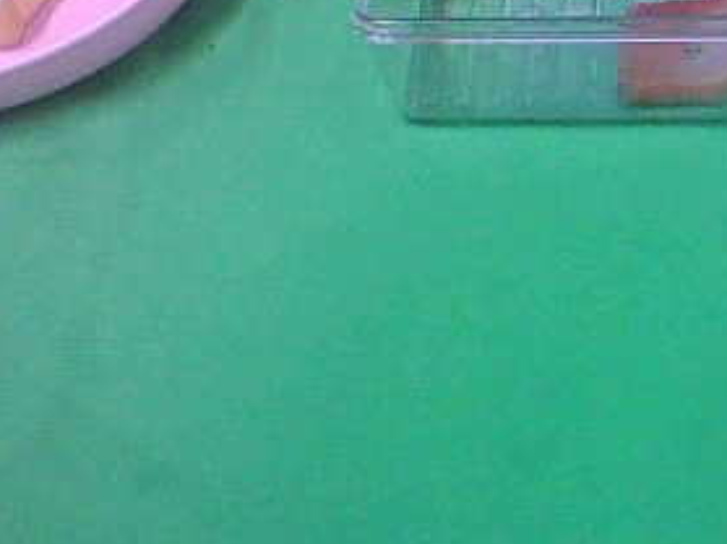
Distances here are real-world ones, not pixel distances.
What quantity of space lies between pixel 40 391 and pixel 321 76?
0.470 ft

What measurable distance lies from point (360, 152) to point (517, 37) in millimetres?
72

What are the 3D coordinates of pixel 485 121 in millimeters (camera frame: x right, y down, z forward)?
(41, -51, 435)

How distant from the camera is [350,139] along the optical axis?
0.443 m

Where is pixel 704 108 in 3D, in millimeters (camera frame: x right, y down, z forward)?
(110, -53, 412)

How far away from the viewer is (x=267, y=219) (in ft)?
1.408

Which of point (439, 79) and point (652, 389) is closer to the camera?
point (652, 389)

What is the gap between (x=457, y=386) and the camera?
0.378 m

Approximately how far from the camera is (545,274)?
0.395 metres

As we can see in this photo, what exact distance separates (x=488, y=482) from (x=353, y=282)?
8.3 cm

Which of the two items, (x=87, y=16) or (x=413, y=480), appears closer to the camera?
(x=413, y=480)

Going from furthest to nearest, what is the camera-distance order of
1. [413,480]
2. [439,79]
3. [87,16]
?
1. [87,16]
2. [439,79]
3. [413,480]

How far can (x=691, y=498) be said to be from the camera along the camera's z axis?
1.125 ft

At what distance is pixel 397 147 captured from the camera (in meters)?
0.437

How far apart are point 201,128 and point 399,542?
0.173 meters

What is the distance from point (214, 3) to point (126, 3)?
0.045 metres

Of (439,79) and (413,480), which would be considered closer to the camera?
(413,480)

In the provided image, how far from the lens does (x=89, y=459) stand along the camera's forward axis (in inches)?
15.30

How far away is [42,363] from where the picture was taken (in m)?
0.412

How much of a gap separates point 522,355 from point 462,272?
0.120 feet

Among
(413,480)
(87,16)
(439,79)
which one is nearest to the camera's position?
(413,480)

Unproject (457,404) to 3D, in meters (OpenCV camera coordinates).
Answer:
(0.027, 0.038, 0.375)

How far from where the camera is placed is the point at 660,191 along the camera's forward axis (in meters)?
0.405
